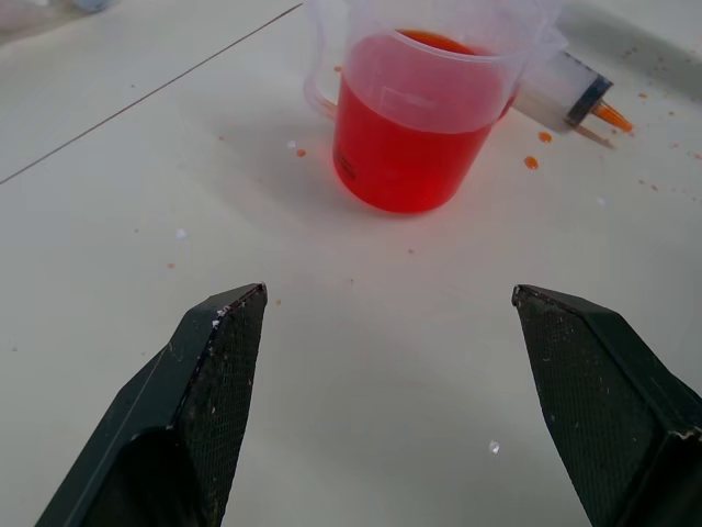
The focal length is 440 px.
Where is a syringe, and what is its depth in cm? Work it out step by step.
Position in the image: (568, 88)
Edge pixels: (570, 125), (588, 67)
Apparent span = sqrt((588 - 570)**2 + (125 - 67)**2) = 61 px
Physical span ~ 4.1 cm
Depth = focal length * physical span / apparent span = 440 * 4.1 / 61 = 29.6 cm
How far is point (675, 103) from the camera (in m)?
0.35
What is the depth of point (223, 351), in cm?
7.3
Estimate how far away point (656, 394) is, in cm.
6.1
